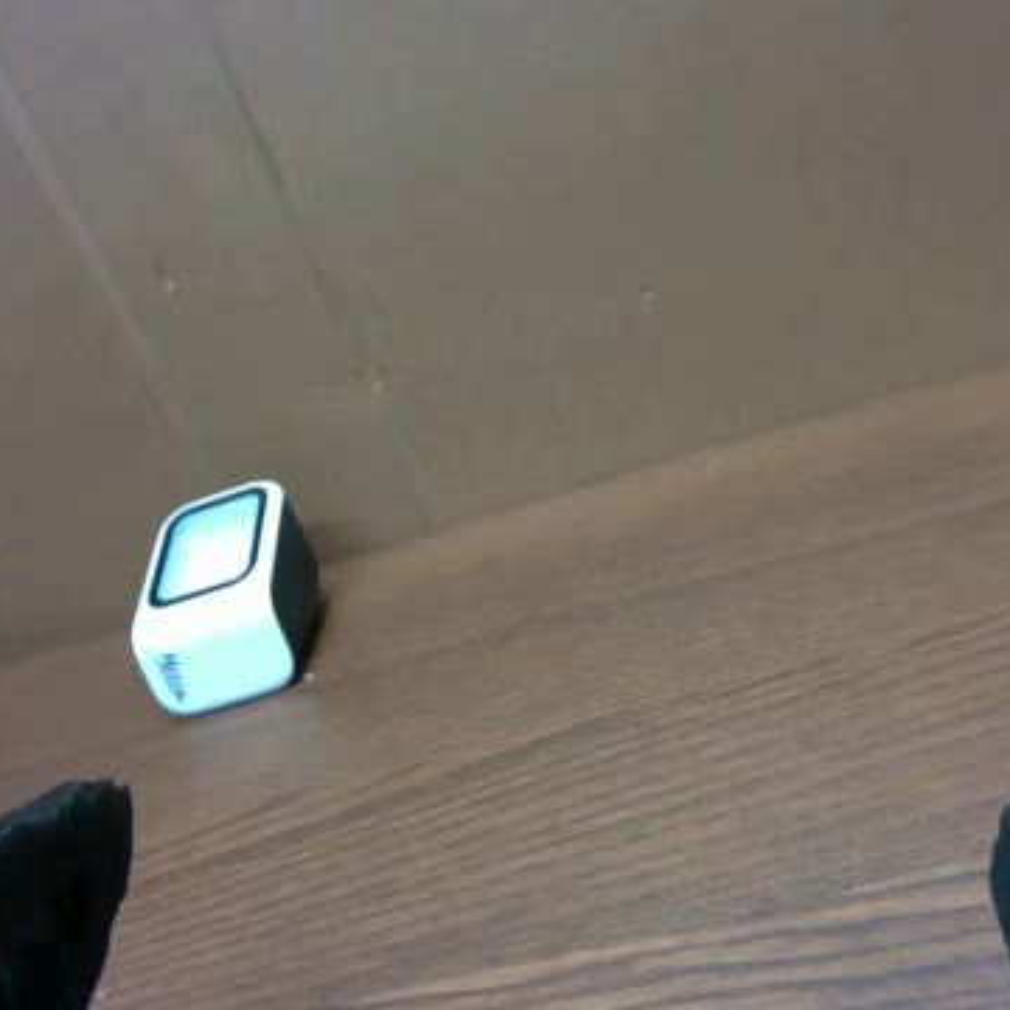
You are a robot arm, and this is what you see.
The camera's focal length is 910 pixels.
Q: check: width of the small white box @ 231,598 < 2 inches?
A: No.
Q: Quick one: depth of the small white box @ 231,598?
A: 514 millimetres.
